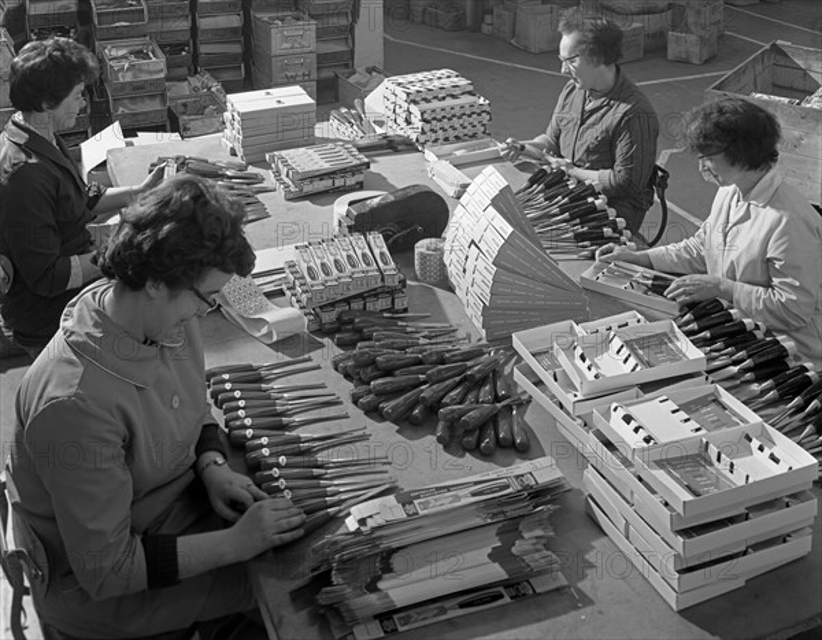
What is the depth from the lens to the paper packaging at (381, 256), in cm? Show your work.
Opposite edges: (373, 231), (395, 286)
Physical span across the view ≈ 24.4 cm
Span in the image = sqrt((395 - 373)^2 + (286 - 231)^2) = 59 px
Focal length ≈ 1020 px
Distance = focal length * physical span / span in the image = 1020 * 24.4 / 59 = 421.8 cm
